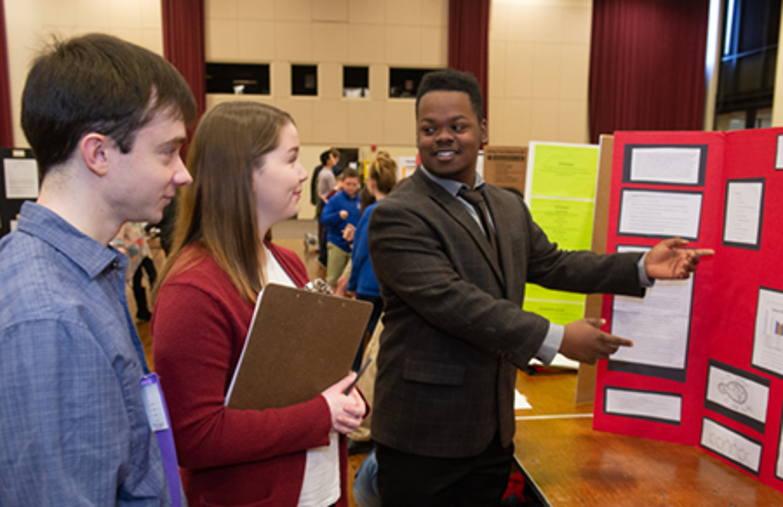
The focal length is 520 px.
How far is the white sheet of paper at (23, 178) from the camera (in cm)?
437.1
